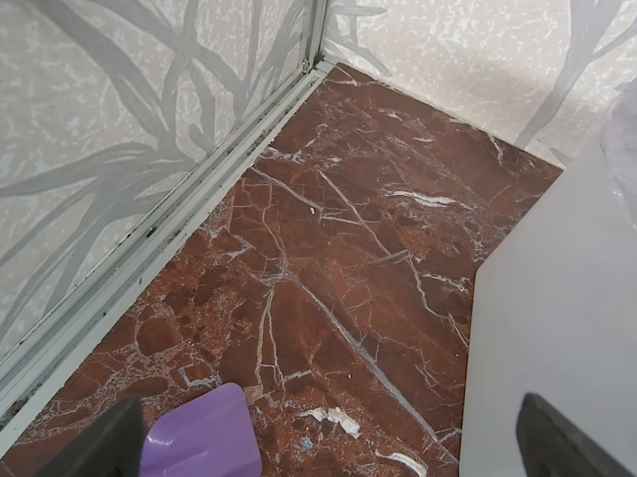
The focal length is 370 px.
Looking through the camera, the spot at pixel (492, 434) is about 307 mm away.
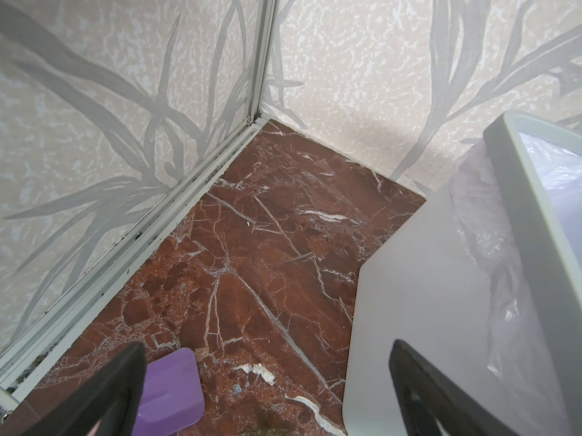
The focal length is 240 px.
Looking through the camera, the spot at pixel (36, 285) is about 287 mm away.
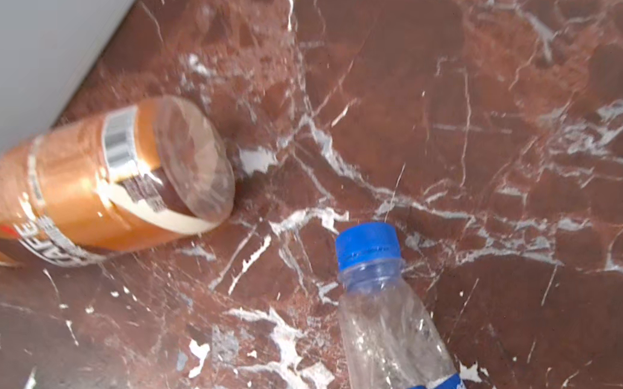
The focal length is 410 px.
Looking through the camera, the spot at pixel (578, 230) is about 193 mm away.
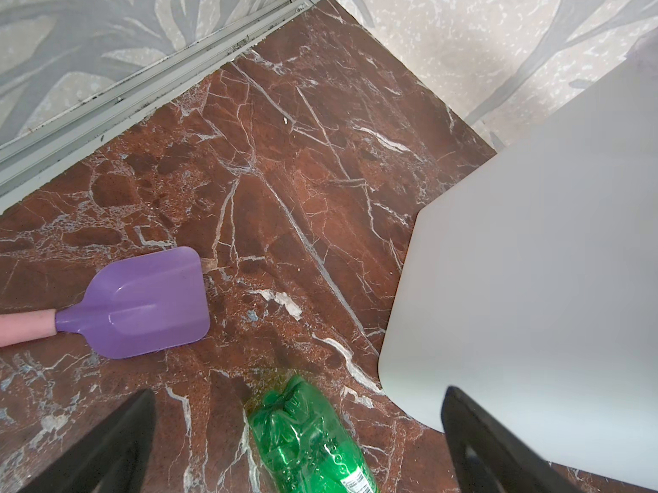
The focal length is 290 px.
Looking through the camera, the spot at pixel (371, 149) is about 409 mm away.
